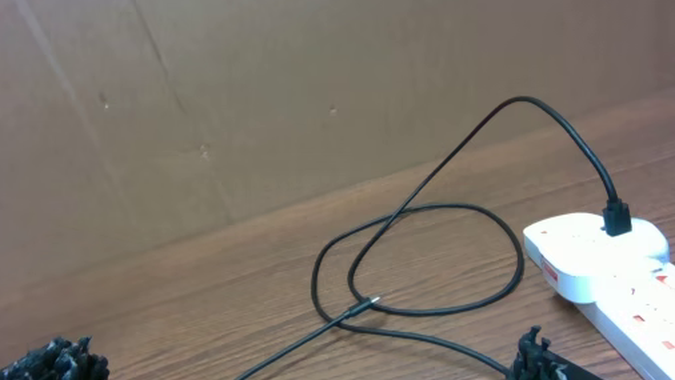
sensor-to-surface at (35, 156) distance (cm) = 59.2
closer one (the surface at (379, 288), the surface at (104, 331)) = surface at (379, 288)
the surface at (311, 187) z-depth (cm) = 63.6
